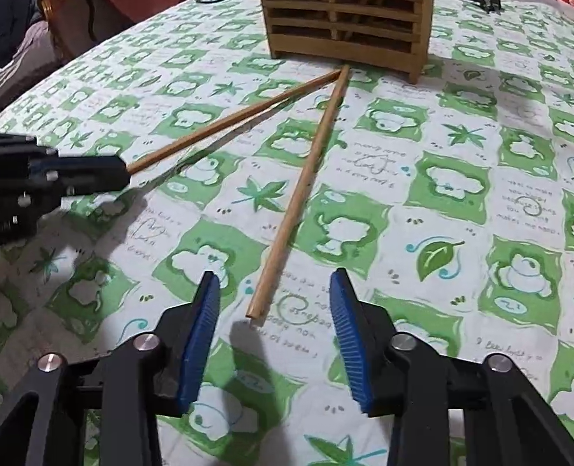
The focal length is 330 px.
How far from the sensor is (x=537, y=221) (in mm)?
138

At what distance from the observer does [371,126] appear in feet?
0.656

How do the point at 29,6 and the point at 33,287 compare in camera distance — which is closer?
the point at 33,287

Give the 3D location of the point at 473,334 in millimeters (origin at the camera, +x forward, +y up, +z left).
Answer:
(115, -43, -75)

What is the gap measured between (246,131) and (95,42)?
2291 mm

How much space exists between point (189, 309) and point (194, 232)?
0.266 feet

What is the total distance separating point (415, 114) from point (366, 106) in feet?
0.116

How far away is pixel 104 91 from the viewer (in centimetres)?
29.1

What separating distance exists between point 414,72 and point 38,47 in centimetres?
163.7

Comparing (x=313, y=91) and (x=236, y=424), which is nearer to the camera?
(x=236, y=424)

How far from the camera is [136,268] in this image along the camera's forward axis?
157 millimetres

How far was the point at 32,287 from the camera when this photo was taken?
0.153 meters

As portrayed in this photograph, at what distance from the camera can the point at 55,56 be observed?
1.043 meters

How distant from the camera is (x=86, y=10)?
1488mm

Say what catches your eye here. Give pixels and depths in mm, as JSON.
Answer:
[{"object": "green-and-white tablecloth", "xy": [544, 174], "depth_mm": 154}, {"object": "slatted wooden utensil holder", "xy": [345, 7], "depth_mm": 207}]

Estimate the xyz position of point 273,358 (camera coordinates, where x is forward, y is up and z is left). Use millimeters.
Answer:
(124, -49, 5)

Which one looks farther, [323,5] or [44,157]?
[323,5]

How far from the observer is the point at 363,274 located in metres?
0.141
